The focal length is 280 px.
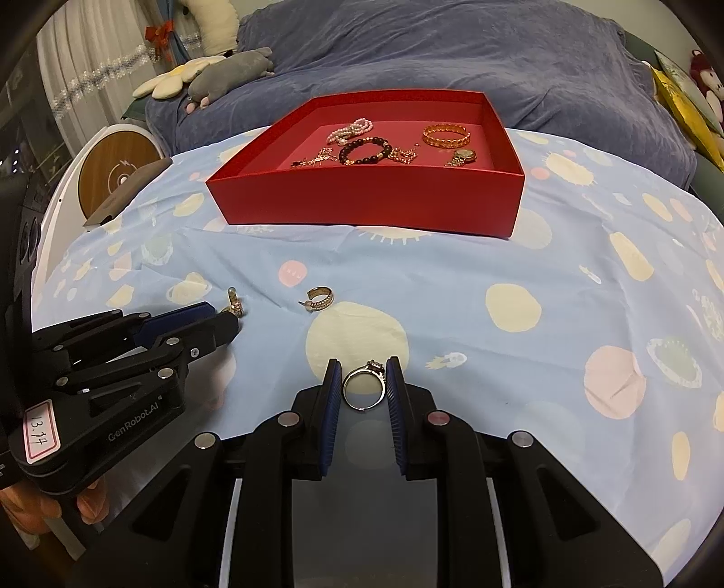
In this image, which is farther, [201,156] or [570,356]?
[201,156]

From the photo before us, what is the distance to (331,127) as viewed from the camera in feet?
1.14

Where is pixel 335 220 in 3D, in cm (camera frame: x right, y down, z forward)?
(-1.9, -5.4, 19.9)

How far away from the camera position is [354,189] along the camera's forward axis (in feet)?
0.57

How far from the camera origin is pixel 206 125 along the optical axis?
82.5cm

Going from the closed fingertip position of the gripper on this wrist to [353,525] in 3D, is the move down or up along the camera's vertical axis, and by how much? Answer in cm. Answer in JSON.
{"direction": "down", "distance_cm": 6.3}

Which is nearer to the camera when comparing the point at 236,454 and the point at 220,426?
the point at 236,454

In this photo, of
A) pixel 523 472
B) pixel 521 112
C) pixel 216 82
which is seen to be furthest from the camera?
pixel 216 82

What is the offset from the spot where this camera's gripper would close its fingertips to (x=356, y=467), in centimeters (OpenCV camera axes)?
(-0.3, 4.0, -2.4)

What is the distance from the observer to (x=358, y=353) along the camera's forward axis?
0.14 meters

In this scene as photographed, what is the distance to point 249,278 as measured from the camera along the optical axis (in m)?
0.18

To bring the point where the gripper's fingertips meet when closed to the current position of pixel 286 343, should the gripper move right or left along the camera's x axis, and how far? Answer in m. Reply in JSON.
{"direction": "left", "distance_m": 0.043}

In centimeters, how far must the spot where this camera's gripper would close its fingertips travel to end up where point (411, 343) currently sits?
2.8

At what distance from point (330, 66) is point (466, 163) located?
1041 mm

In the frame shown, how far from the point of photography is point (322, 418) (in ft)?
0.28

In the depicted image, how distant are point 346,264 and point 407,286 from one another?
4.1 centimetres

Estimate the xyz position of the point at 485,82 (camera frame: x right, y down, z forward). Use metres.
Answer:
(0.345, -0.589, 0.553)

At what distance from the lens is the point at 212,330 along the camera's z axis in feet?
0.44

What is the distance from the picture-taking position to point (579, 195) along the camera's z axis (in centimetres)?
19.1

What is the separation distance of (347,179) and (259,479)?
165 mm

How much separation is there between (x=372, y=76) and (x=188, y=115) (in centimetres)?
84.4

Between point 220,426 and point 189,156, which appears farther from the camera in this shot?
point 189,156

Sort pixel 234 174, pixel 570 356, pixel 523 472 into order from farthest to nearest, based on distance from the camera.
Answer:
pixel 234 174, pixel 570 356, pixel 523 472

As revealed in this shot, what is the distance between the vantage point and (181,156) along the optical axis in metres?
0.43

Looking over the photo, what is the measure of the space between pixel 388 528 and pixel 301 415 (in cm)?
6.8

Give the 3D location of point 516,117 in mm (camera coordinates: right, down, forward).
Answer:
(423, -484, 564)
